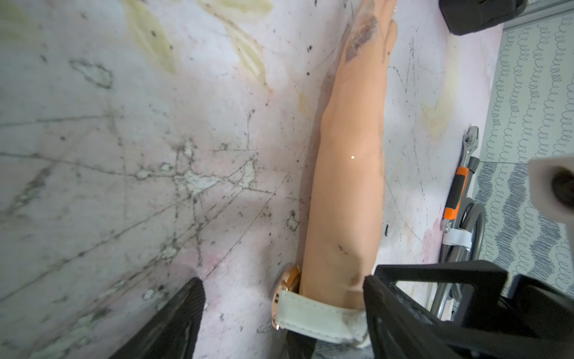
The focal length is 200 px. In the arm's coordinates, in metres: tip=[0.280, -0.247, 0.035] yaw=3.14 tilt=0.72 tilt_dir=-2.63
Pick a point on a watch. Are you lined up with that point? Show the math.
Watch: pixel (287, 298)
Where the gripper would land, going straight down: (256, 264)
Error right in the picture ≈ 0.011 m
Error up in the picture ≈ -0.017 m
Picture right, in the arm's axes = (cos(yaw), sin(yaw)) = (cos(3.14), sin(3.14)) = (-1.000, 0.002)
Picture up, in the arm's axes = (-sin(yaw), cos(yaw)) = (-0.002, -1.000)
Move = error right × picture right + error up × picture up = 0.011 × (-1.000, 0.002) + (-0.017) × (-0.002, -1.000) = (-0.011, 0.017) m
New position = tip + move = (0.280, -0.247) + (-0.011, 0.017) = (0.269, -0.230) m
Length of the move = √((-0.011)² + 0.017²) = 0.02025 m
Lined up (within 0.02 m)? 0.02025 ≥ 0.02, so no
